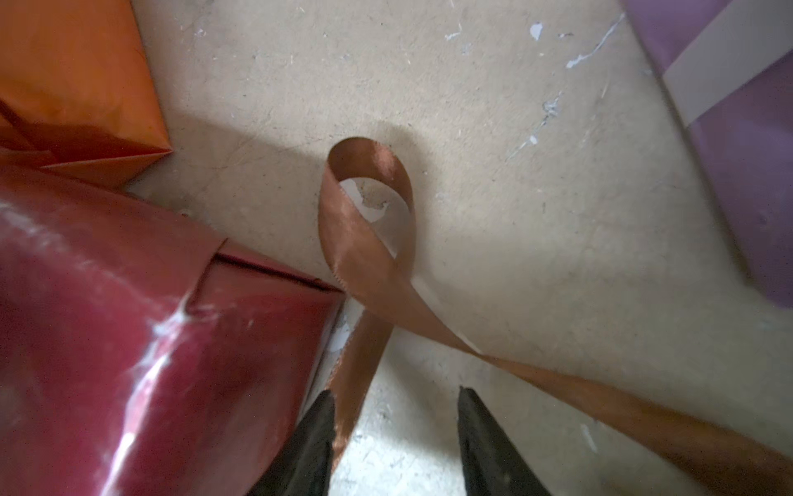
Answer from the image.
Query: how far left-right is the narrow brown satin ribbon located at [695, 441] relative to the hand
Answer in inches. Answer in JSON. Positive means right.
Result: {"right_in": 4.0}
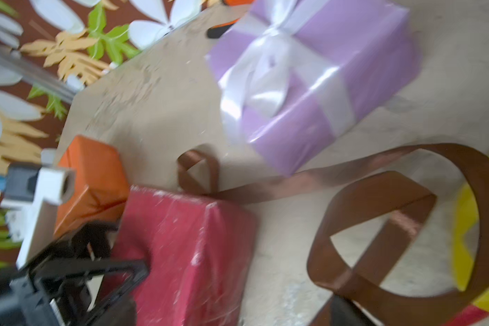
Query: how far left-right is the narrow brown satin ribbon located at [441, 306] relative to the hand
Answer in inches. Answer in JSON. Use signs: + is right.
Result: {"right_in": 5.3}
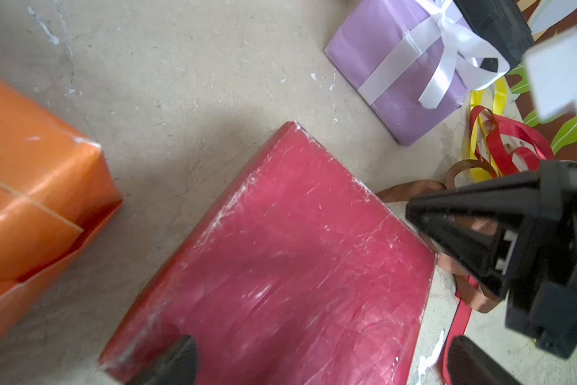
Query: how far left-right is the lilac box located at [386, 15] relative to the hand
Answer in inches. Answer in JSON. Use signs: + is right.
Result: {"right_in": 2.1}
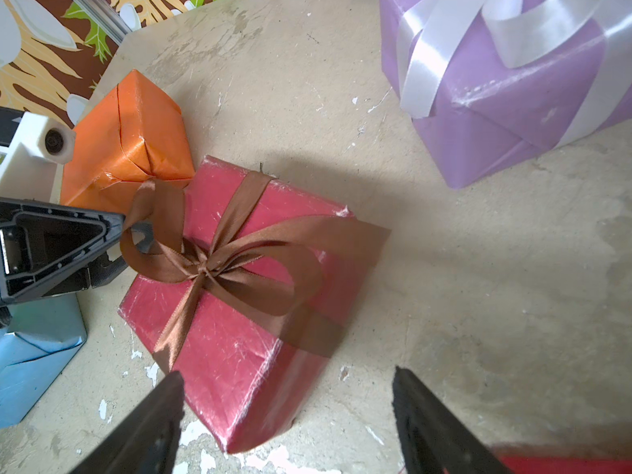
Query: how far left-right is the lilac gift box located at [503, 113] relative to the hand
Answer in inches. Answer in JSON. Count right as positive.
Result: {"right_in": 4.3}
